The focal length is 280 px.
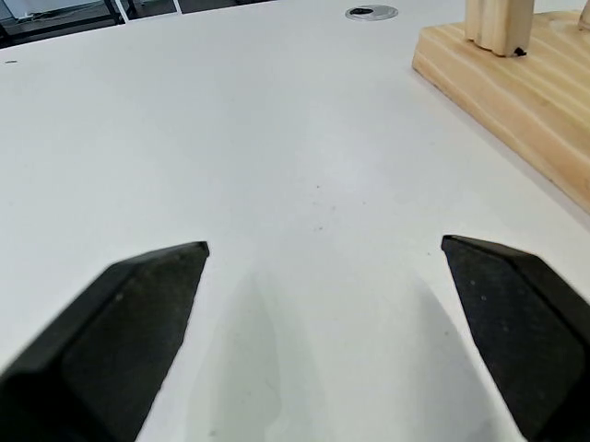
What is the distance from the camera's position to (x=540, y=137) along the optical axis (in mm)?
151

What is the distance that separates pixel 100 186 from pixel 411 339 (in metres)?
0.186

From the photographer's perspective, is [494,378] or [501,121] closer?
[494,378]

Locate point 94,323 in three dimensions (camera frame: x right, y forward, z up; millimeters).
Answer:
(-42, 53, -17)

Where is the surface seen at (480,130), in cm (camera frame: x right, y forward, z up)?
(11.0, 18.2, 6.8)

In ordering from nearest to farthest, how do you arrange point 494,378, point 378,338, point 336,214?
point 494,378
point 378,338
point 336,214

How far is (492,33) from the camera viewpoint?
18.6cm

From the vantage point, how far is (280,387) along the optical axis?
9.1 centimetres

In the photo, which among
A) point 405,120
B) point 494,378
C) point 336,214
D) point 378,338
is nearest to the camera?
point 494,378

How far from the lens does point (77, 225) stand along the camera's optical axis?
5.76 inches

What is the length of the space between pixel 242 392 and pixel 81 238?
0.381ft

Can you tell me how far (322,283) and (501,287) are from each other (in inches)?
2.51

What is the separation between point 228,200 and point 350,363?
103mm

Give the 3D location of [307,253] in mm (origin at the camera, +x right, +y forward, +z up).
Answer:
(-2, 126, -9)

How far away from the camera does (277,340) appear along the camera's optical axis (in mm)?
101

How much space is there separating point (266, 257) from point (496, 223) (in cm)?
10.8

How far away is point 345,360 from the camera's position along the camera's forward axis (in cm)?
9.6

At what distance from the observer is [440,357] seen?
95mm

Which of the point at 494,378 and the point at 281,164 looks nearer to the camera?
the point at 494,378

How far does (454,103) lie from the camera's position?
206 millimetres

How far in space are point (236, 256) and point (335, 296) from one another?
4.8 centimetres

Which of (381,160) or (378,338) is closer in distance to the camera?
(378,338)

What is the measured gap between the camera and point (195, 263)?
89mm
